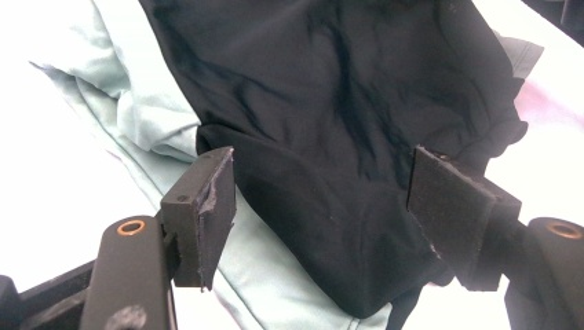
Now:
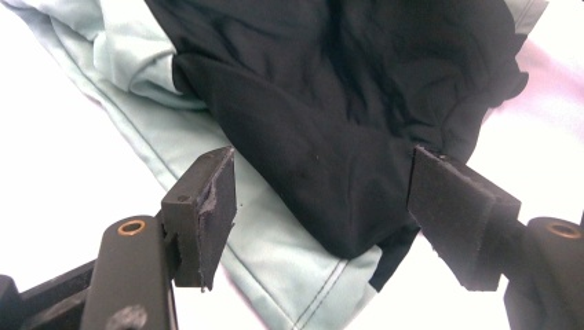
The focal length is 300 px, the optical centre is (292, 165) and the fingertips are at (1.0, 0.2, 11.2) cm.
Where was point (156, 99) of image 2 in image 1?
[175, 157]
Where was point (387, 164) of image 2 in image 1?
[397, 218]
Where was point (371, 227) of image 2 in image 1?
[382, 284]
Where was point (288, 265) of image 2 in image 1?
[302, 323]
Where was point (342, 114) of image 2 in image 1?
[354, 172]
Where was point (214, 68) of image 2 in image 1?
[236, 138]
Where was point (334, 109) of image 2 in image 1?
[346, 167]
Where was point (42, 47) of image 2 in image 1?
[64, 102]
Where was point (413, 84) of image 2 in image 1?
[419, 132]
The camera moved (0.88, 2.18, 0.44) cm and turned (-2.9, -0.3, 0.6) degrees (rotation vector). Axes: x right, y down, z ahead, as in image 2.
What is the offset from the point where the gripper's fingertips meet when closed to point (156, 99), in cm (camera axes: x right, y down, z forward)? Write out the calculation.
Same point in image 1: (175, 157)
Lens distortion: small
Without the rotation = (175, 157) rotated by (2.9, 0.3, -0.6) degrees = (176, 143)
Disparity in y = 143 − 99 = 44 px
Pixels from centre = 143 − 165 = -22 px
Depth = (focal length × move down − pixels from centre × move ahead) ÷ disparity = (300 × 2.18 − (-22) × 0.44) ÷ 44 = (654 − (-9.68)) ÷ 44 = 663.68 ÷ 44 = 15.1 cm
Right of the camera = (x − centre x) × depth ÷ focal length = (156 − 292) × 15.1 ÷ 300 = -6.8 cm
Down from the camera = (y − centre y) × depth ÷ focal length = (99 − 165) × 15.1 ÷ 300 = -3.3 cm
From the fingertips = (right, down, depth) − fingertips = (-6.8, -3.3, 15.1) − (1.0, 0.2, 11.2) = (-7.8, -3.5, 3.9) cm
Is that point where the fingertips would close? no
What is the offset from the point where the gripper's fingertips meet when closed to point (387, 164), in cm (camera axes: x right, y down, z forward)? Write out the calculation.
Same point in image 1: (397, 218)
Lens distortion: small
Without the rotation = (397, 218) rotated by (2.9, 0.3, -0.6) degrees = (398, 201)
Disparity in y = 201 − 164 = 37 px
Pixels from centre = 201 − 165 = 36 px
Depth = (focal length × move down − pixels from centre × move ahead) ÷ disparity = (300 × 2.18 − 36 × 0.44) ÷ 37 = (654 − 15.84) ÷ 37 = 638.16 ÷ 37 = 17.2 cm
Right of the camera = (x − centre x) × depth ÷ focal length = (387 − 292) × 17.2 ÷ 300 = 5.4 cm
Down from the camera = (y − centre y) × depth ÷ focal length = (164 − 165) × 17.2 ÷ 300 = -0.1 cm
From the fingertips = (right, down, depth) − fingertips = (5.4, -0.1, 17.2) − (1.0, 0.2, 11.2) = (4.4, -0.3, 6.0) cm
Is that point where the fingertips would close? no
